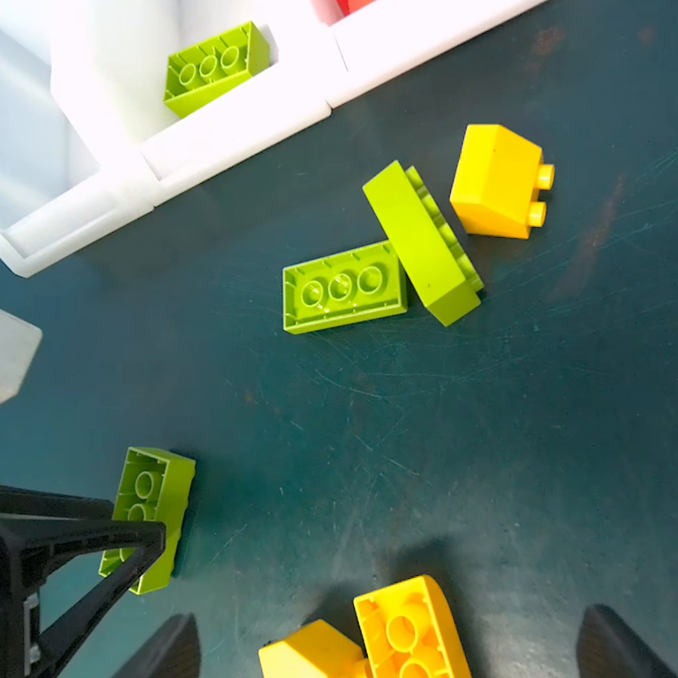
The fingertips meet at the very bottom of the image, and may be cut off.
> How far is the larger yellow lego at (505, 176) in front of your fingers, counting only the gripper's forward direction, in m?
0.147 m
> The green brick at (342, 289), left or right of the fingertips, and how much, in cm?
left: 1.8 cm
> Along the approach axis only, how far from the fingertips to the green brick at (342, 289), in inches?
6.7 in
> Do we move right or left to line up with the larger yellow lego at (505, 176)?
right
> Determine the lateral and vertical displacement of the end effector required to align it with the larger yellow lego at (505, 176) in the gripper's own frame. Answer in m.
right: 0.051 m, up: 0.073 m
